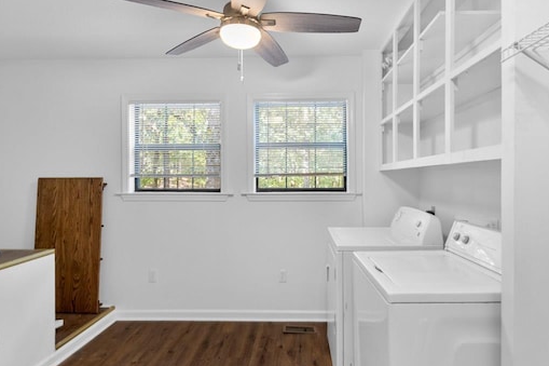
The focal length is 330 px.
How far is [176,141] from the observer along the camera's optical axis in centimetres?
319

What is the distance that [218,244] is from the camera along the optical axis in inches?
123

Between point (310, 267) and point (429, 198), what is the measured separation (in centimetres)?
121

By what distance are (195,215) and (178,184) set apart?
0.36 metres

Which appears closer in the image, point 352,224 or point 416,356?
point 416,356

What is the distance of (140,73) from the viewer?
316 centimetres

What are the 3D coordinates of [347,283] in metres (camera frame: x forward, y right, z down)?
(2.01, 0.45, 0.61)

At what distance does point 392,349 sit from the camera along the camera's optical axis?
1.14 metres

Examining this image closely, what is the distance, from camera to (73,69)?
10.4 feet

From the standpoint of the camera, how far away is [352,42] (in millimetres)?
2754

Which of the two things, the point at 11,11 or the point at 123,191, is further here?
the point at 123,191

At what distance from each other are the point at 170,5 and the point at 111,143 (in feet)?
6.24

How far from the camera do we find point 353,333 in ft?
6.52

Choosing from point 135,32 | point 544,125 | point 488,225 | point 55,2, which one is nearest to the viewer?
point 544,125

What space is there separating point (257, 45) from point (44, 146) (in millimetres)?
2433

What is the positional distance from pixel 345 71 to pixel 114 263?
280 centimetres

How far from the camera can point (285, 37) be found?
2638mm

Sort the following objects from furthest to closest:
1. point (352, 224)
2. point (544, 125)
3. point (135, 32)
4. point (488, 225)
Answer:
point (352, 224) > point (135, 32) > point (488, 225) > point (544, 125)

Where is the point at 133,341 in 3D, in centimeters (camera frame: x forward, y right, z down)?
(272, -115, 129)

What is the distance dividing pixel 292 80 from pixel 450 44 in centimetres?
172

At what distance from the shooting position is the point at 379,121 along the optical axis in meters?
2.86

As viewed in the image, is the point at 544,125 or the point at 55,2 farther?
the point at 55,2

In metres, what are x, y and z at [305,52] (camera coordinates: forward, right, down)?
(2.97, 0.28, -1.16)
